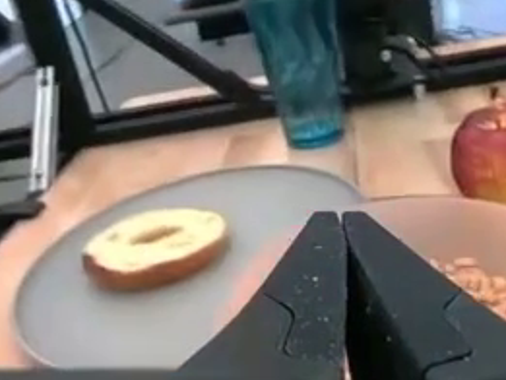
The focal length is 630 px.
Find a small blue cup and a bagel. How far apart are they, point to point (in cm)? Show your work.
Small blue cup: pixel (287, 10), depth ≈ 58.9 cm
Bagel: pixel (163, 243), depth ≈ 46.6 cm
Difference in the image plane ≈ 21.6 cm
Depth difference = 58.9 - 46.6 = 12.3 cm
Distance = √(difference in the image plane² + depth difference²) = √(21.6² + 12.3²) = 24.9 cm
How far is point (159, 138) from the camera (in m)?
0.761
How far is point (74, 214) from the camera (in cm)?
60.1
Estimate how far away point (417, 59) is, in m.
0.736
